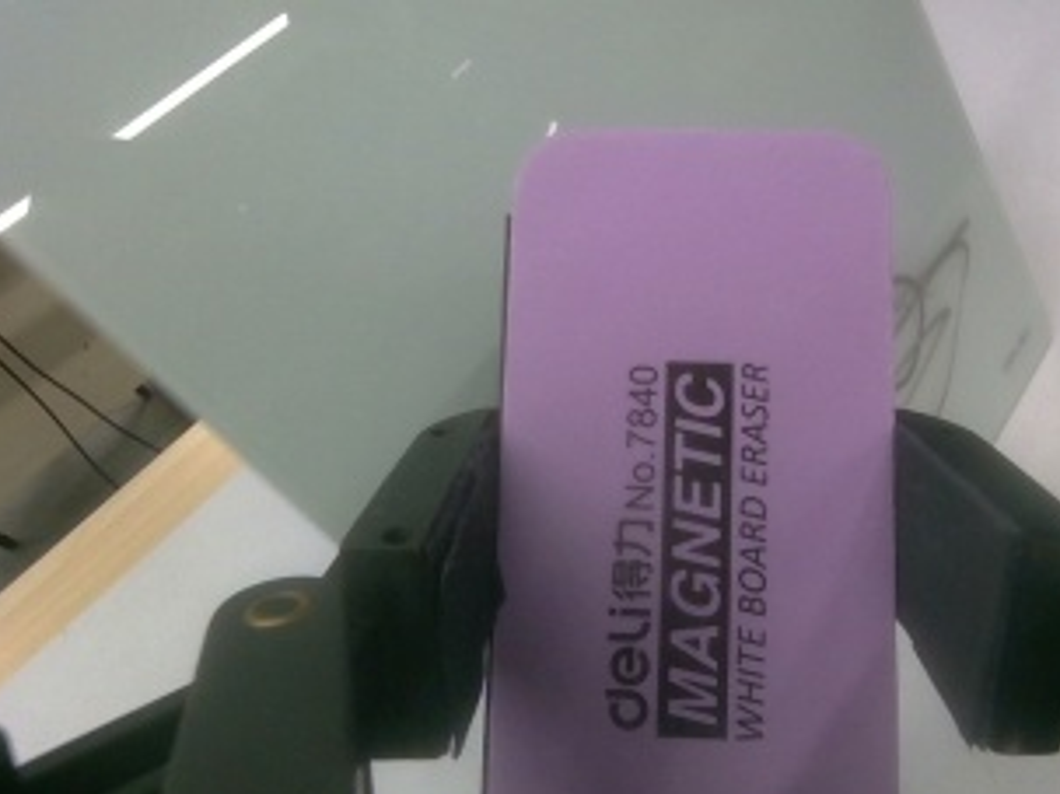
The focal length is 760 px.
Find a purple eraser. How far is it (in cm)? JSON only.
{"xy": [694, 718], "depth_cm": 8.1}
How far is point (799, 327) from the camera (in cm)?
8.6
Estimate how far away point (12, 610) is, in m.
0.376
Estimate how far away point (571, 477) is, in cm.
8.5
